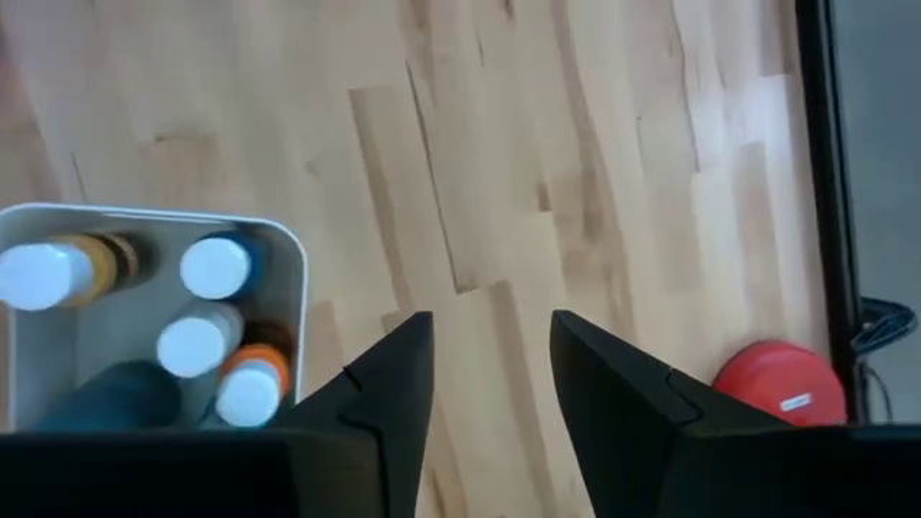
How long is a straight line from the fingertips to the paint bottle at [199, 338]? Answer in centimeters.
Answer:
about 16.0 centimeters
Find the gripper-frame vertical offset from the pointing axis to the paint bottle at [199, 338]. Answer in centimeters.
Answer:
down by 5.2 centimeters
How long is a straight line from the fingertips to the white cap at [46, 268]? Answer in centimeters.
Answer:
about 19.6 centimeters
